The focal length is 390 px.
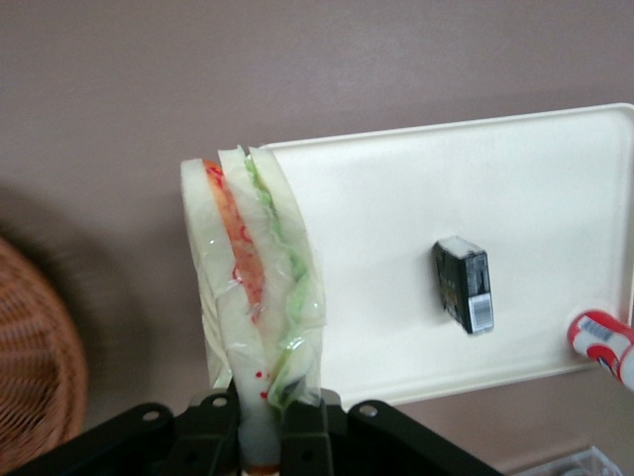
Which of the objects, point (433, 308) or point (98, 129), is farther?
point (433, 308)

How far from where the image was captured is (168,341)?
35.6cm

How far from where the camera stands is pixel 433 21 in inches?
12.50

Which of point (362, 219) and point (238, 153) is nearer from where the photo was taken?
point (238, 153)

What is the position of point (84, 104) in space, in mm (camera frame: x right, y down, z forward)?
(-186, -110, 302)

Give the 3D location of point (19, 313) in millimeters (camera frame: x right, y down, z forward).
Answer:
(-251, 59, 319)

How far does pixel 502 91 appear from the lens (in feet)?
1.107

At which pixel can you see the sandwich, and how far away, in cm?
[254, 294], 12.8 cm

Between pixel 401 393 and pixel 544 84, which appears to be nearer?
pixel 544 84

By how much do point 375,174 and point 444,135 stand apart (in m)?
0.070

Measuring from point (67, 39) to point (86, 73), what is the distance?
2.6 cm

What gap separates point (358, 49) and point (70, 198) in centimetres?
26.9

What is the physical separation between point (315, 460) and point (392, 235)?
286mm

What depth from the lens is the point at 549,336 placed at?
0.402m

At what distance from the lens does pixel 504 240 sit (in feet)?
1.212

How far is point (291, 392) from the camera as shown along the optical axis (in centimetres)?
11.9

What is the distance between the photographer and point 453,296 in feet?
1.116

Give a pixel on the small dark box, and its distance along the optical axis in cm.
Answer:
(463, 286), 31.9 cm

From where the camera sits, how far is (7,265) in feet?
0.895
